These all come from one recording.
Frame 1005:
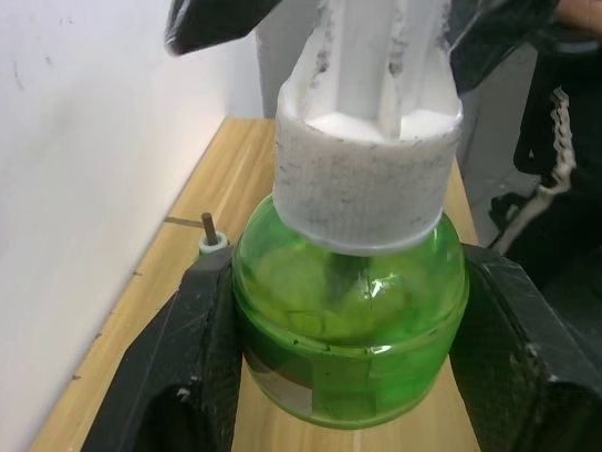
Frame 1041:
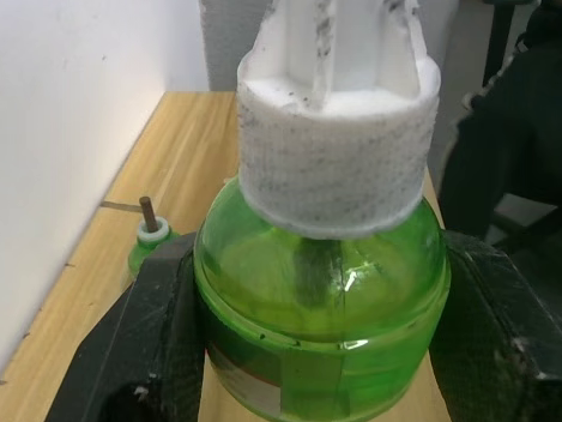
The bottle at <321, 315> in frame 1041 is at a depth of 65 mm.
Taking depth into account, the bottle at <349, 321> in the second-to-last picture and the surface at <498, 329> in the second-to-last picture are 23 mm apart.
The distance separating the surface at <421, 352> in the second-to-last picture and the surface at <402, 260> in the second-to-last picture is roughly 16 mm.
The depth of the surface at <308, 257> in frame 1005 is 67 mm.
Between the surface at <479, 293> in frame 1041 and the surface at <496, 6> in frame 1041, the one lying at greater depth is the surface at <496, 6> in frame 1041.
